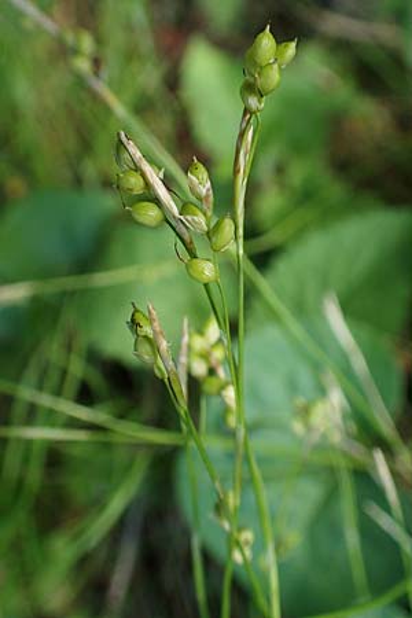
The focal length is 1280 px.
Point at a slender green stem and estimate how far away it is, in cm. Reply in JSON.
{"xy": [352, 529], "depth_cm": 20.9}
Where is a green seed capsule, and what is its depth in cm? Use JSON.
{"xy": [198, 179], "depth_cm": 13.1}
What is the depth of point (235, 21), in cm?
28.1
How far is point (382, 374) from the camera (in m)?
0.22
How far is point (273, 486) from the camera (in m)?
0.21
